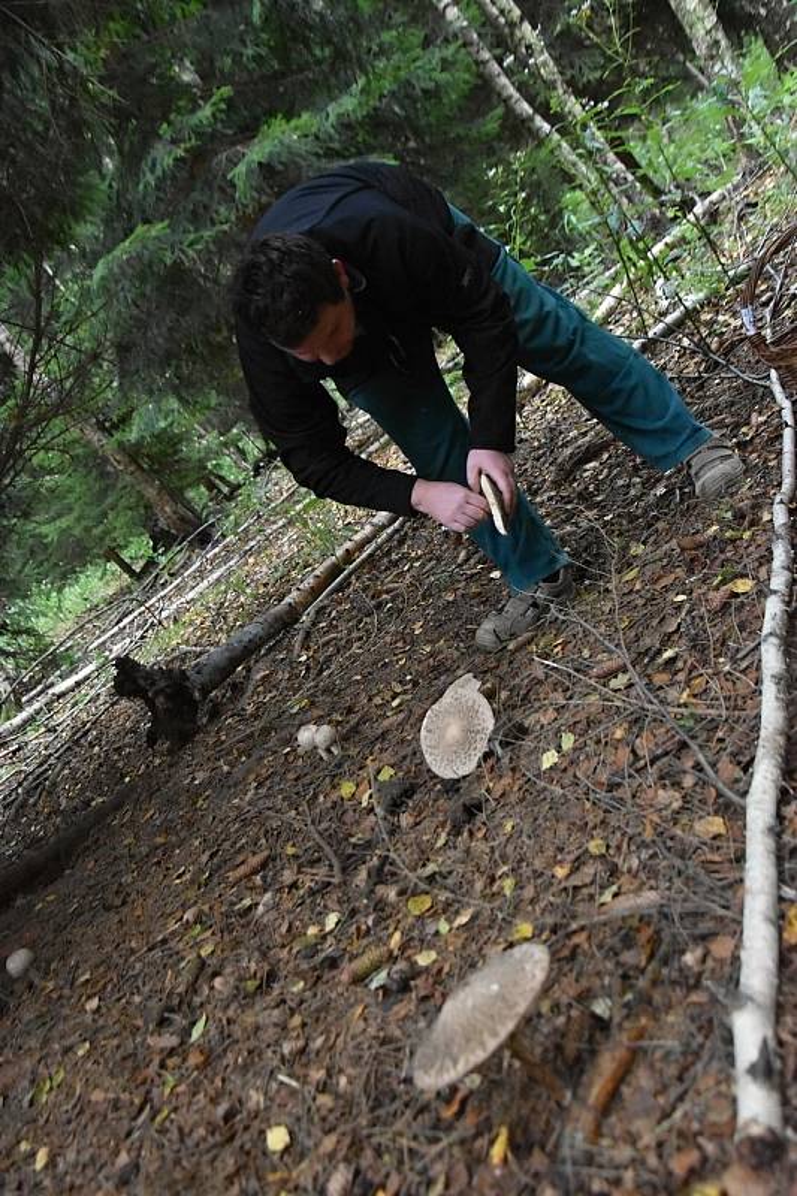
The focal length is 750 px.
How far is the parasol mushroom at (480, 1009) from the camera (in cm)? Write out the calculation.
Edge pixels: (546, 947), (416, 1088)
Actual span ≈ 37.8 cm
Span in the image = √((546 − 416)² + (1088 − 947)²) = 192 px
Distance from the camera = focal length × actual span / span in the image = 750 × 37.8 / 192 = 147.7 cm
